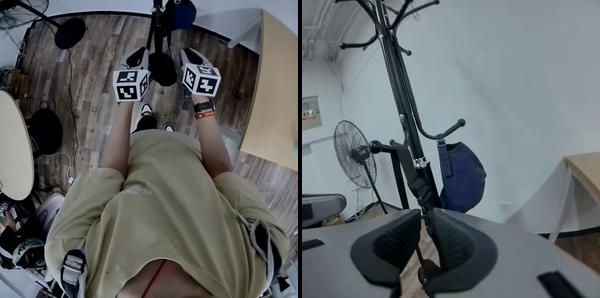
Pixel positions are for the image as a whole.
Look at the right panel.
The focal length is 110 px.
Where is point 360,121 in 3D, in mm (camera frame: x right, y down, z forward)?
(-1364, -445, 1354)

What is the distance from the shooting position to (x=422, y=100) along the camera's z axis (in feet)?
2.822

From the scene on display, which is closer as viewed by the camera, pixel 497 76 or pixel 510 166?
pixel 497 76

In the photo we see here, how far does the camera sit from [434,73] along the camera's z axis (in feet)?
2.492

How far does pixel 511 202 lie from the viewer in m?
0.815

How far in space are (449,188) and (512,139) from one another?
621 millimetres

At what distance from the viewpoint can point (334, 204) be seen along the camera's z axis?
8.9cm

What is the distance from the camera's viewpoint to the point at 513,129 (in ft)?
2.272

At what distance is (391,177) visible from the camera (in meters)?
1.432

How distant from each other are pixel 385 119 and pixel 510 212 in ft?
5.044

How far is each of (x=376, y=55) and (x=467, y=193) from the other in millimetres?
1653

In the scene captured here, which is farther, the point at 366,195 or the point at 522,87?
the point at 366,195

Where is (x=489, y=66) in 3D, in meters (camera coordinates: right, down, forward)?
(0.267, -0.523, 0.637)

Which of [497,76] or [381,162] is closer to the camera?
[497,76]

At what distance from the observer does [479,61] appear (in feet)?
2.116

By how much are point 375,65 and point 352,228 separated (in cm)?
163.3

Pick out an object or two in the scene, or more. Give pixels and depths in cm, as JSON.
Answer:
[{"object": "coat rack", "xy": [394, 74], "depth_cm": 23.0}, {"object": "backpack", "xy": [461, 175], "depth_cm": 26.1}]

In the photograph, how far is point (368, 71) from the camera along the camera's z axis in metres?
1.041
